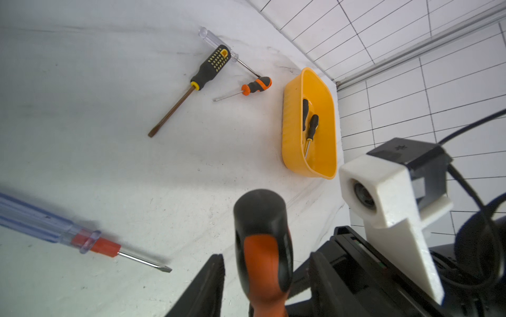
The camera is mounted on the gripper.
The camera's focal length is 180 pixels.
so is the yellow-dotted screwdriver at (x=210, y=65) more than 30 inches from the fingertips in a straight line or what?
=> no
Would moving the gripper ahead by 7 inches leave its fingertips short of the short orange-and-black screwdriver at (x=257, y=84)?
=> yes
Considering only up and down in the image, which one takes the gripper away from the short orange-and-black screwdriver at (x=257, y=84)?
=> down
